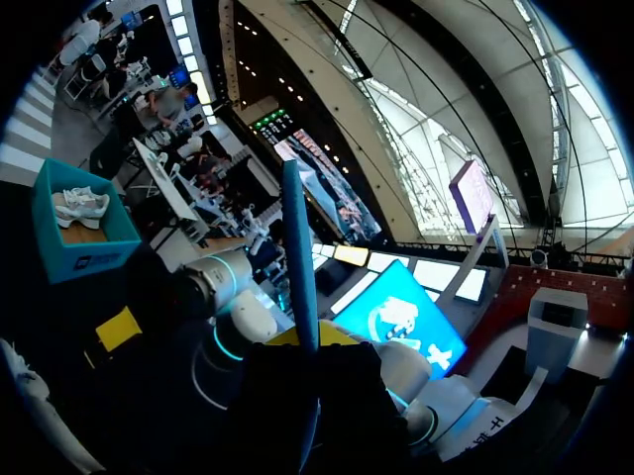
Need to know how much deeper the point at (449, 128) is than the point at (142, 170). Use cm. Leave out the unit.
127

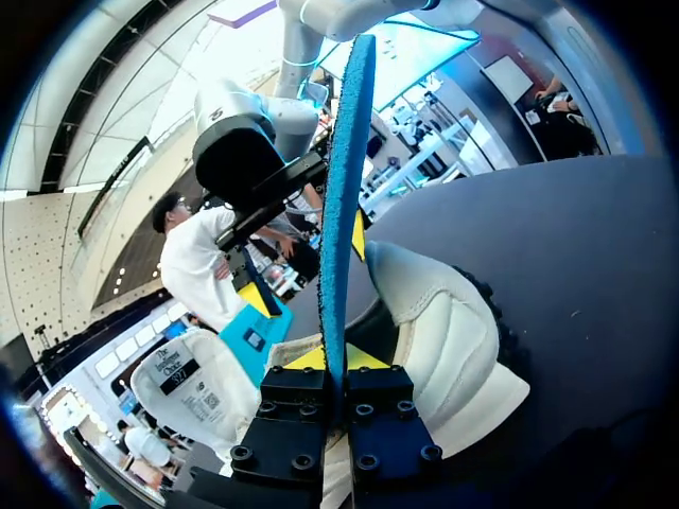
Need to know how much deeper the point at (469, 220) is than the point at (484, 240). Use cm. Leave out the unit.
7

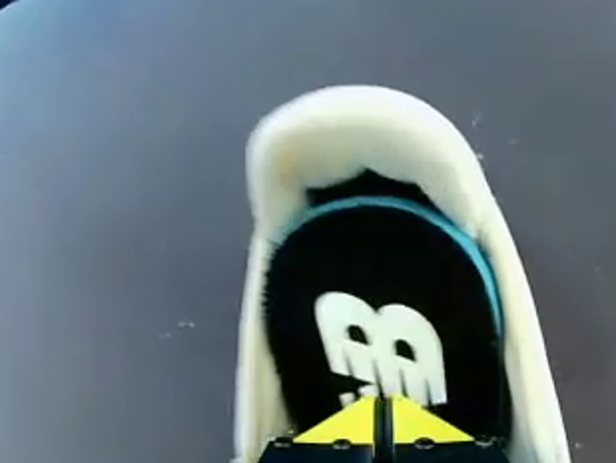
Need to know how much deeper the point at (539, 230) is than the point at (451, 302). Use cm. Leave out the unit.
8

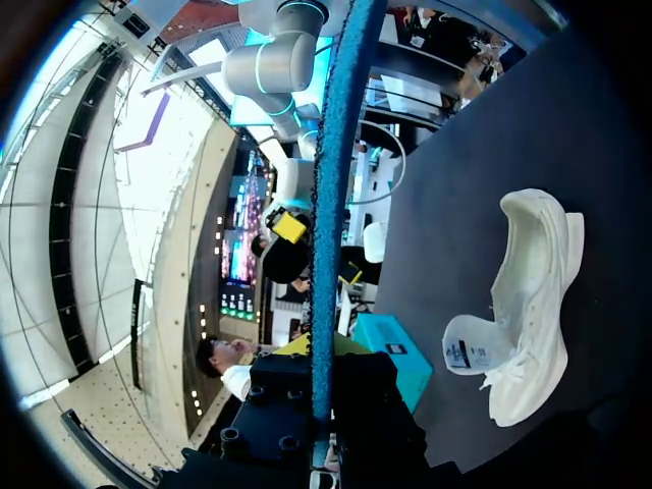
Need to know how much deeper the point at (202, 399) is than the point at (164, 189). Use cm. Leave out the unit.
84

